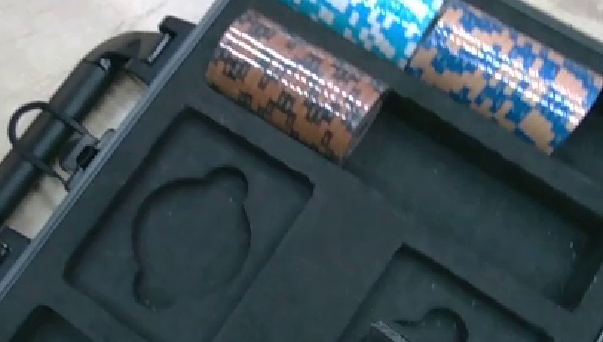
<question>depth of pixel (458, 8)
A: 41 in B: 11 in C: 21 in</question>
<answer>B</answer>
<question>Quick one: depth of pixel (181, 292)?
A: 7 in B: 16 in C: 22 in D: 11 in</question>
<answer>D</answer>
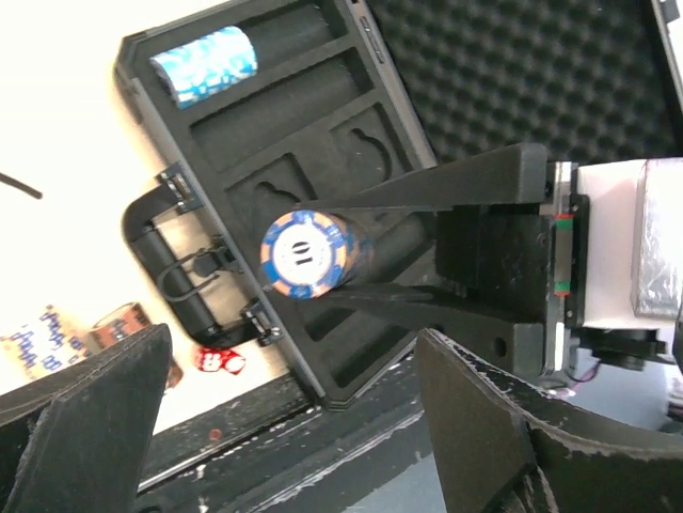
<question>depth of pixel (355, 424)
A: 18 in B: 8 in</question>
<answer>A</answer>
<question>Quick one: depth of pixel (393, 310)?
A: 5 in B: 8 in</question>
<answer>B</answer>
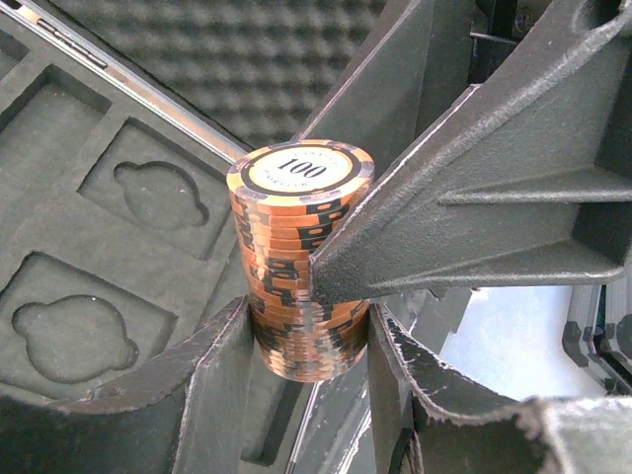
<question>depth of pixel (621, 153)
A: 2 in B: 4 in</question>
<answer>B</answer>
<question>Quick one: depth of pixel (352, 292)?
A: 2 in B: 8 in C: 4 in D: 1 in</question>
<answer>C</answer>
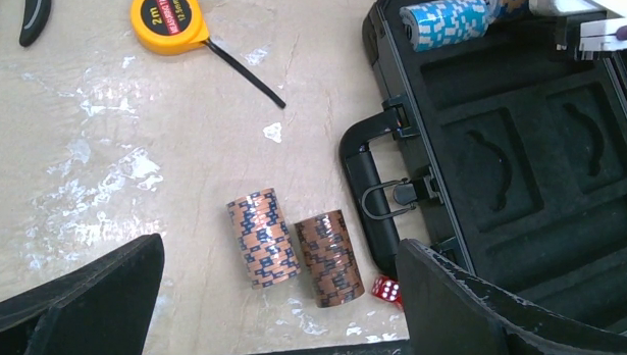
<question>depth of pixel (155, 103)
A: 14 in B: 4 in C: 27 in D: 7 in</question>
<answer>A</answer>
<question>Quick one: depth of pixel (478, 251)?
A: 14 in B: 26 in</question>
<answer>A</answer>
